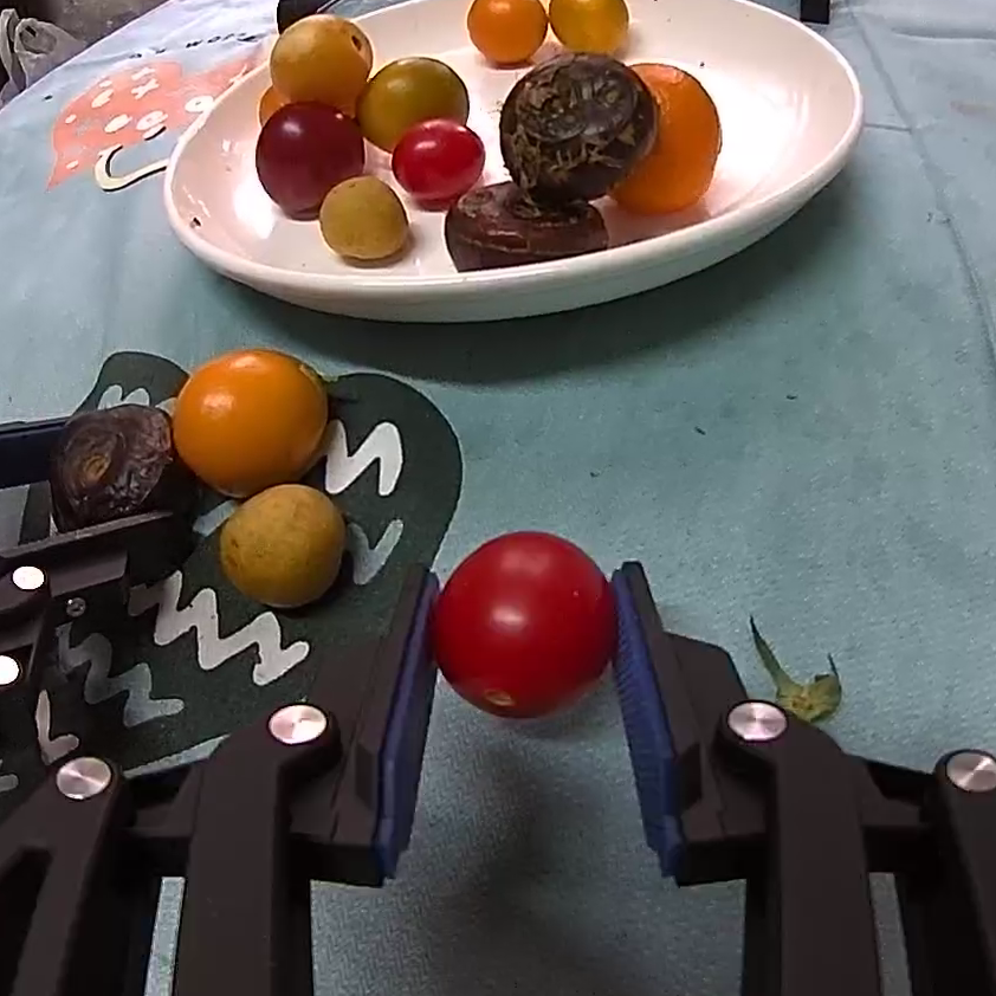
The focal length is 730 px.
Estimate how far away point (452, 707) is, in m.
0.132
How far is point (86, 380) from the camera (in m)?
0.213
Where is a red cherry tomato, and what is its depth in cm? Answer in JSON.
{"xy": [523, 620], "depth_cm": 10.5}
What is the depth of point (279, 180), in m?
0.229
